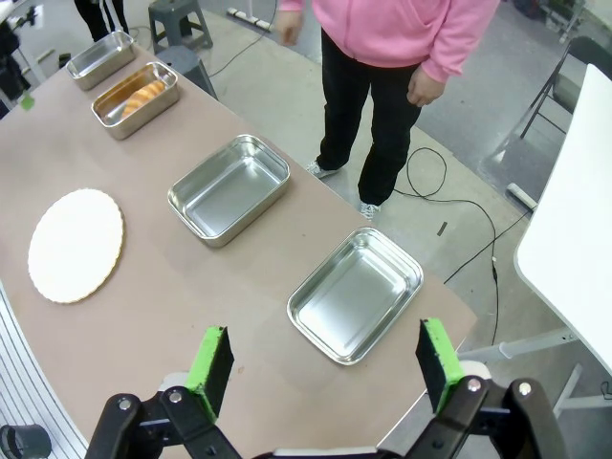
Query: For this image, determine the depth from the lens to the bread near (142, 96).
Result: It's about 0.650 m away.
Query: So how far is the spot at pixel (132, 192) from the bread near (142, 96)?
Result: approx 0.235 m
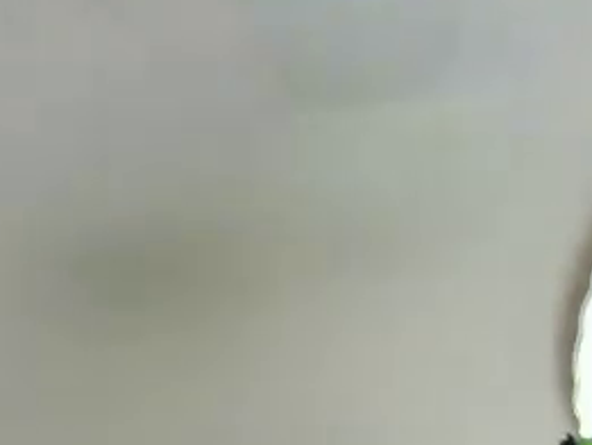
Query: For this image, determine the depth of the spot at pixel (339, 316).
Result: It's about 0.325 m away.
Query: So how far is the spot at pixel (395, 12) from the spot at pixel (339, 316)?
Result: approx 0.120 m
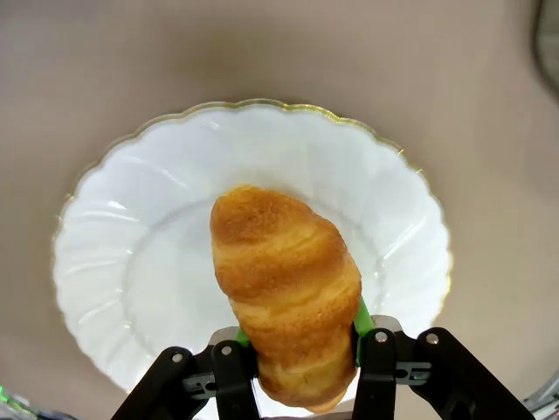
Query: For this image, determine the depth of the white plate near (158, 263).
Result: It's about 0.143 m away.
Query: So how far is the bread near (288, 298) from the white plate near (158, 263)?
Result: approx 0.071 m
